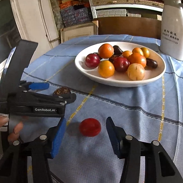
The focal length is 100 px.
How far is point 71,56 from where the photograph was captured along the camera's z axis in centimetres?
38.5

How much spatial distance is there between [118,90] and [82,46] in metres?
0.379

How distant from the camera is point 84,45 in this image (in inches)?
19.26

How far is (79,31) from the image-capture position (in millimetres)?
1182

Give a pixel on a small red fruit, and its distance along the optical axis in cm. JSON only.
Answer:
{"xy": [90, 127], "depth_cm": 12.4}

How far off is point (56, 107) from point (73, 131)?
53 millimetres

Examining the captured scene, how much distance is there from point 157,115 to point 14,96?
22.6cm

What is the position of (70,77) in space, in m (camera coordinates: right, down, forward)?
(-0.060, -0.040, 0.266)

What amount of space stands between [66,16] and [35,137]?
173.3 centimetres

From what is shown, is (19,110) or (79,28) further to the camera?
(79,28)

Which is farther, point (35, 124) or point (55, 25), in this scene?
point (55, 25)

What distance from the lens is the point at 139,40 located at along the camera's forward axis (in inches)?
17.58

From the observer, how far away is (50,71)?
32.4cm

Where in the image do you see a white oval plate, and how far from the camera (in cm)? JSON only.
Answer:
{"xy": [117, 83], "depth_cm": 16.5}

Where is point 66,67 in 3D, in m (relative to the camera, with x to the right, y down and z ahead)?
(-0.088, -0.086, 0.322)

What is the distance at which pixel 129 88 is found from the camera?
0.197 meters

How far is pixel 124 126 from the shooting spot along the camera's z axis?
139mm

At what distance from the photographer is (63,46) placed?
550mm

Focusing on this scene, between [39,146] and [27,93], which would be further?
[27,93]

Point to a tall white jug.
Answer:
(174, 35)
